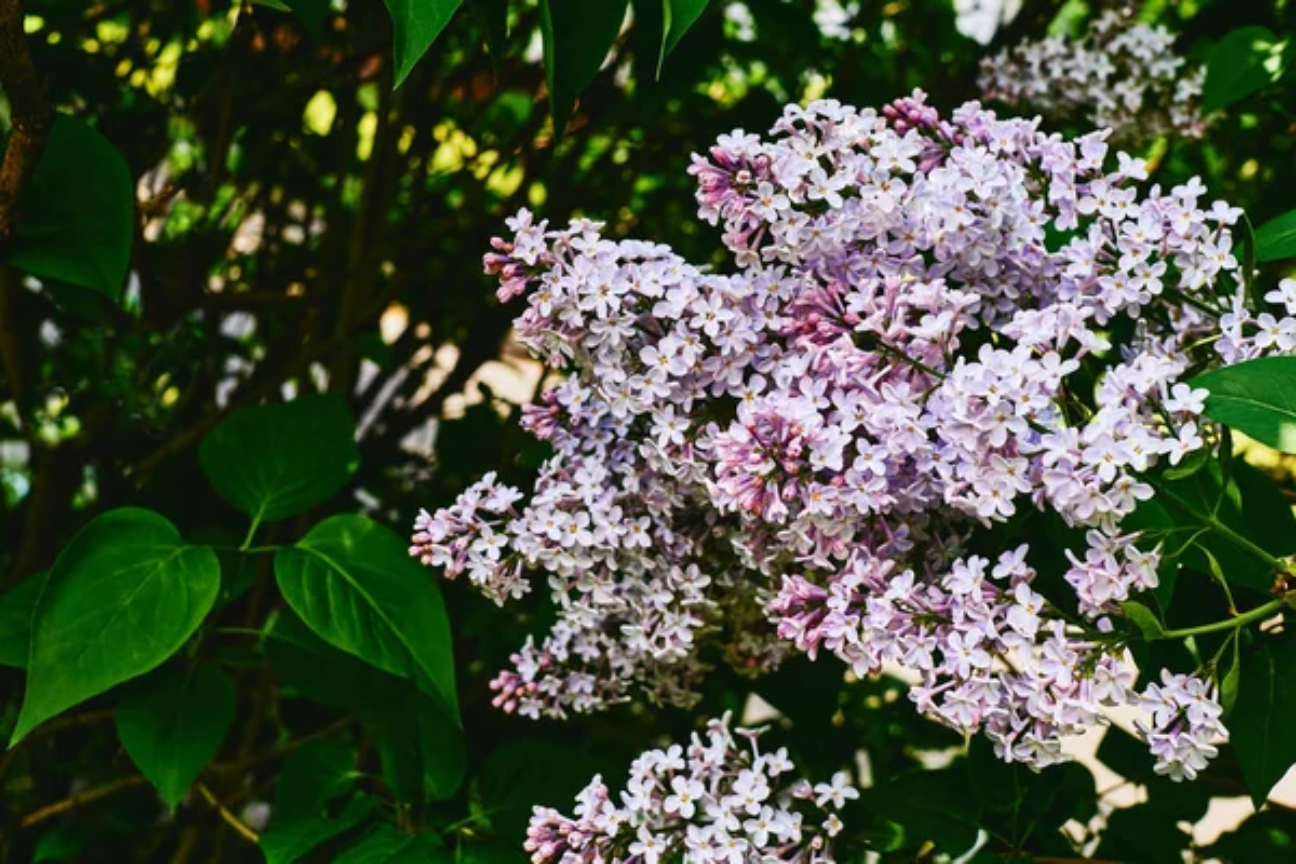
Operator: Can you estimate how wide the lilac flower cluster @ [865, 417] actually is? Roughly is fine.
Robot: ~25 cm
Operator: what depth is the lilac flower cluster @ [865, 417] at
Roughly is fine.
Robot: ~58 cm
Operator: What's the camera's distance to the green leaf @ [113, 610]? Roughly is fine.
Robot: ~68 cm
